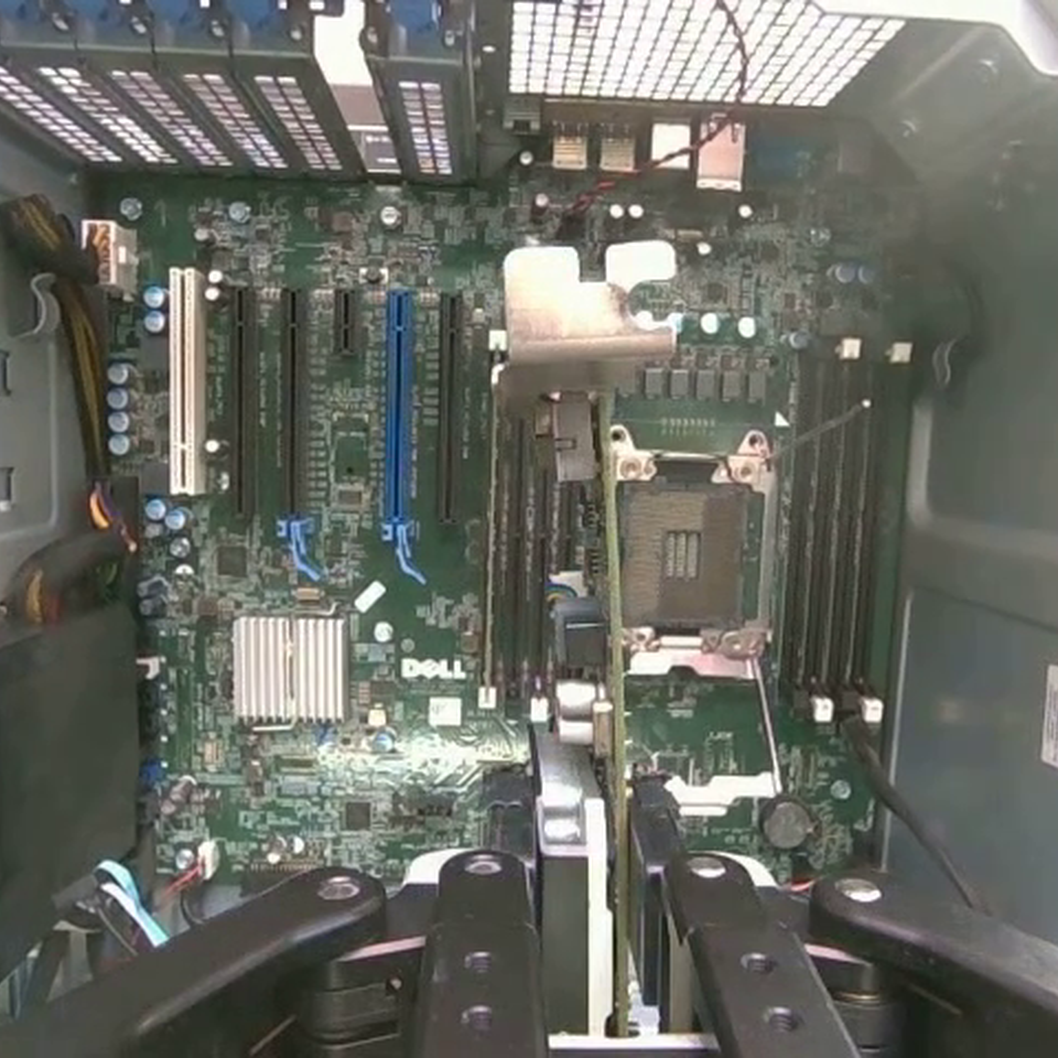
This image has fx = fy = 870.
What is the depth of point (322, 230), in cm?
33.7
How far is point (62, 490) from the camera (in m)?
0.323
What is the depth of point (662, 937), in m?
0.104
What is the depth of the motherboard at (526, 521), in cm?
35.2
